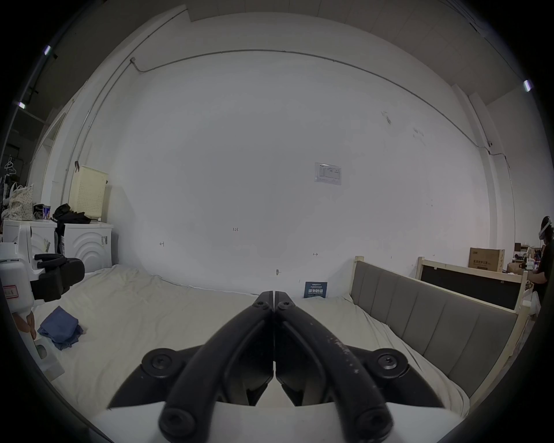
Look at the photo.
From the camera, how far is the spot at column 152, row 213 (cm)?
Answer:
114.5
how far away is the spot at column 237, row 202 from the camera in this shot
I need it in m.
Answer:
1.183
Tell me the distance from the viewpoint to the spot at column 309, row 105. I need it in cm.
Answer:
124.6
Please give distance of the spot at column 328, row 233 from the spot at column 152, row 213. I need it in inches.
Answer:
57.8
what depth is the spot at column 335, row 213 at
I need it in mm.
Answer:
1213
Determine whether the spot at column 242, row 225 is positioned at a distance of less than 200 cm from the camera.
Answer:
yes
